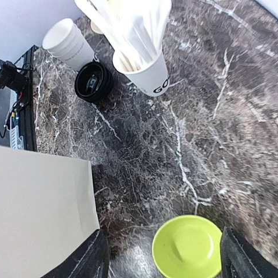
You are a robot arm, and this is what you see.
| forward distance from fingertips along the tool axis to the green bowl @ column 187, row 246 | 131mm |
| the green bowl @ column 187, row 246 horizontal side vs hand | right |
